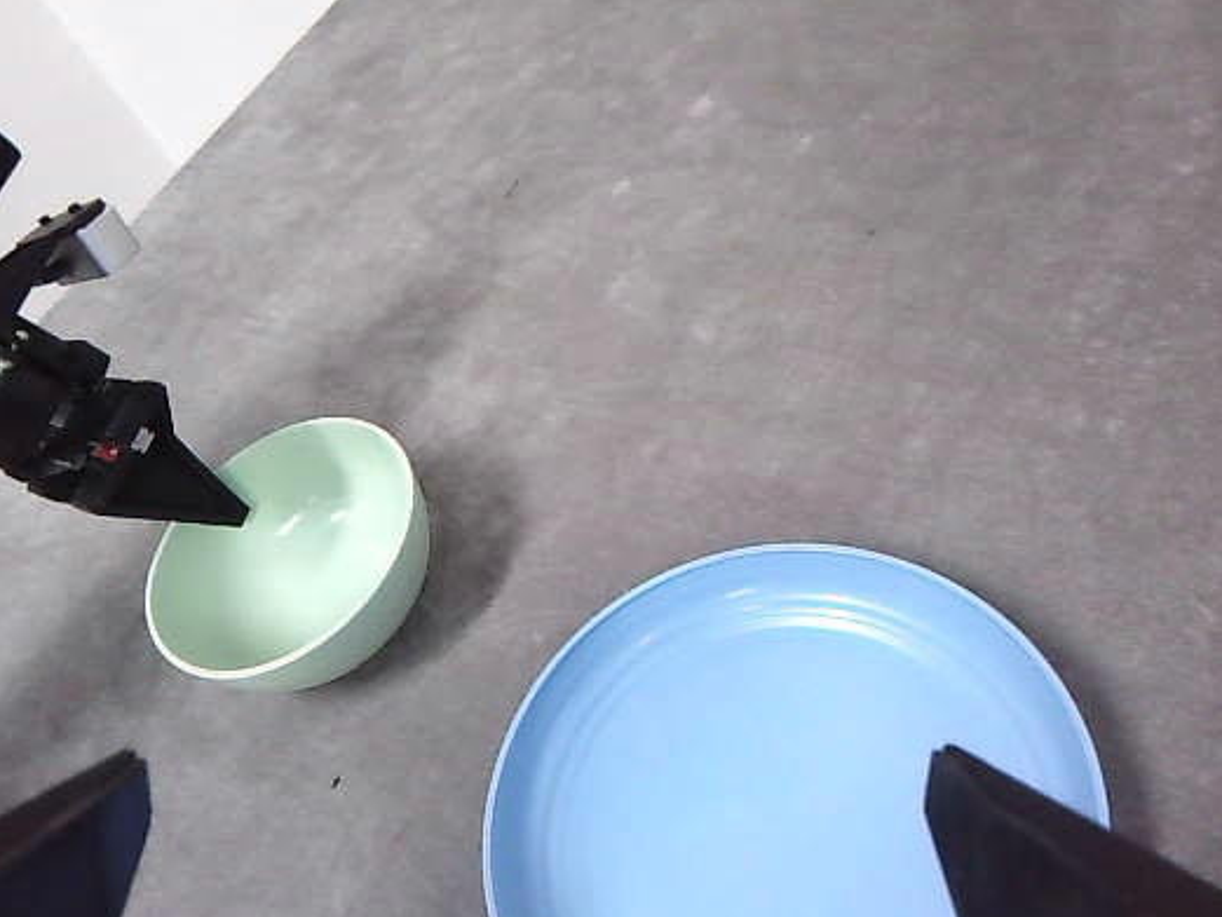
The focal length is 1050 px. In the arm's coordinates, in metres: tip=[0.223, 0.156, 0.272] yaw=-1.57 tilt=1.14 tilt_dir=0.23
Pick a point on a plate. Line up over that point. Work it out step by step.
Plate: pixel (718, 906)
Where the gripper would land: below the picture
Offset right in the picture ≈ -0.044 m
Offset up in the picture ≈ 0.079 m
Picture right, in the arm's axes = (cos(yaw), sin(yaw)) = (cos(-1.57), sin(-1.57)) = (0.001, -1.000)
Picture up, in the arm's axes = (-sin(yaw), cos(yaw)) = (1.000, 0.001)
Move = offset right × picture right + offset up × picture up = -0.044 × (0.001, -1.000) + 0.079 × (1.000, 0.001) = (0.079, 0.044) m
Goal = tip + move = (0.223, 0.156) + (0.079, 0.044) = (0.302, 0.200) m
Distance to move = √(0.079² + 0.044²) = 0.090 m
Lined up before moving (within 0.02 m)? 0.090 ≥ 0.02, so no
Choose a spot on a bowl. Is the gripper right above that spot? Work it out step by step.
Bowl: pixel (287, 601)
Where the gripper would land: below the picture
Offset right in the picture ≈ -0.233 m
Offset up in the picture ≈ 0.247 m
Picture right, in the arm's axes = (cos(yaw), sin(yaw)) = (cos(-1.57), sin(-1.57)) = (0.001, -1.000)
Picture up, in the arm's axes = (-sin(yaw), cos(yaw)) = (1.000, 0.001)
Move = offset right × picture right + offset up × picture up = -0.233 × (0.001, -1.000) + 0.247 × (1.000, 0.001) = (0.247, 0.233) m
Goal = tip + move = (0.223, 0.156) + (0.247, 0.233) = (0.470, 0.389) m
Distance to move = √(0.247² + 0.233²) = 0.340 m
Lined up (within 0.02 m)? 0.340 ≥ 0.02, so no
